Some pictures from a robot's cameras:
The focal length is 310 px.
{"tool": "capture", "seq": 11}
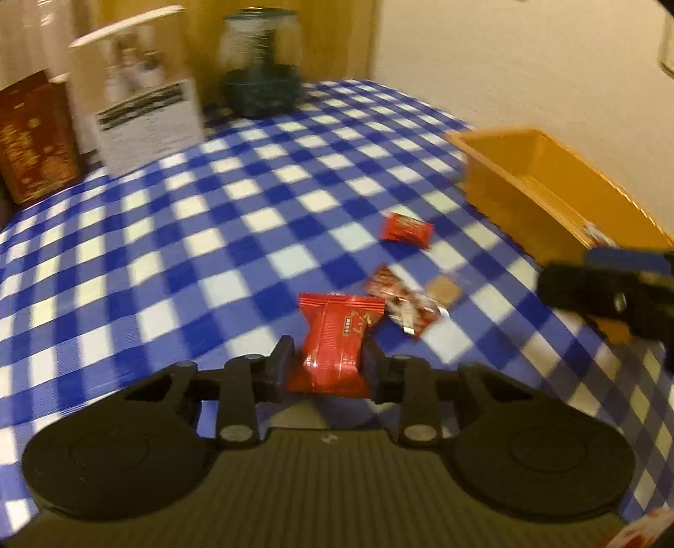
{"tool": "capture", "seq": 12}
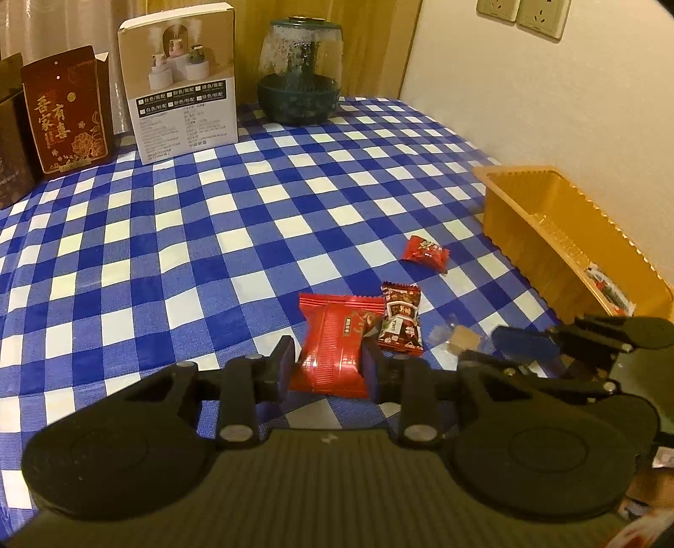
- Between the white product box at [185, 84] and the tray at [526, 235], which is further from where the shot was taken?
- The white product box
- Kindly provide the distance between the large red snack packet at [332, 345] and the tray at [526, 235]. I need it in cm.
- 21.6 centimeters
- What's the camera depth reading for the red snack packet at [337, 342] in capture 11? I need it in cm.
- 14.7 centimeters
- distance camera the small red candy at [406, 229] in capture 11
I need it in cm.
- 24.5 centimeters
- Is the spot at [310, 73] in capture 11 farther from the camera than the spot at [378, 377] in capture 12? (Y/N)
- Y
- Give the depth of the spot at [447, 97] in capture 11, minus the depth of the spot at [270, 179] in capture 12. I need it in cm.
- 13.7 centimeters
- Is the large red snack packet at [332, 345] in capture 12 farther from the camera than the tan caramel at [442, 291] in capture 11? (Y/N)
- N
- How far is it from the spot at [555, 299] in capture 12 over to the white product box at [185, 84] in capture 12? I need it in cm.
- 44.8 centimeters
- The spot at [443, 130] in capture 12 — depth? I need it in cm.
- 51.7 centimeters
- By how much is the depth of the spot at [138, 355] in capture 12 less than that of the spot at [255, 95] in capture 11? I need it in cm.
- 19.9 centimeters
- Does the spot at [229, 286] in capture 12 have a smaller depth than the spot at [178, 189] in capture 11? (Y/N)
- Y
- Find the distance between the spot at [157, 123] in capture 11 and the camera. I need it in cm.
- 30.4 centimeters
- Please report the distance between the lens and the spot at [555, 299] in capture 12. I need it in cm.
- 23.6 centimeters
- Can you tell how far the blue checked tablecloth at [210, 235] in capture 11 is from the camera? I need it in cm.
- 24.9 centimeters
